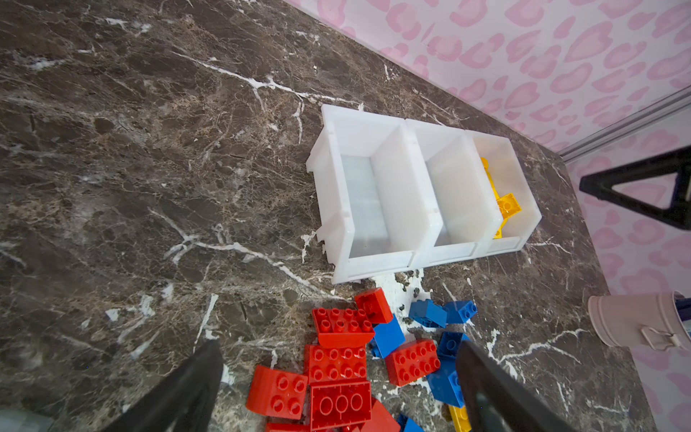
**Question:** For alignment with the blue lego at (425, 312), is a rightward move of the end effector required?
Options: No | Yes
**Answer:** Yes

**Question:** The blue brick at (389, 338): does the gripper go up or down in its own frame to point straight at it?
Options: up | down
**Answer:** down

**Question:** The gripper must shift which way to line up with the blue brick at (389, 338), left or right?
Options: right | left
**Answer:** right

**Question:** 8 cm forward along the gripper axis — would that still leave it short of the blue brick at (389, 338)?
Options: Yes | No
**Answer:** Yes

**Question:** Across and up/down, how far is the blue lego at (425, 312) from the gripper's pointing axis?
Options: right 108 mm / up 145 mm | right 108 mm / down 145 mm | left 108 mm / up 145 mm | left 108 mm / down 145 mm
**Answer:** right 108 mm / down 145 mm

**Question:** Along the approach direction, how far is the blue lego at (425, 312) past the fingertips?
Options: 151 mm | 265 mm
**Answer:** 151 mm

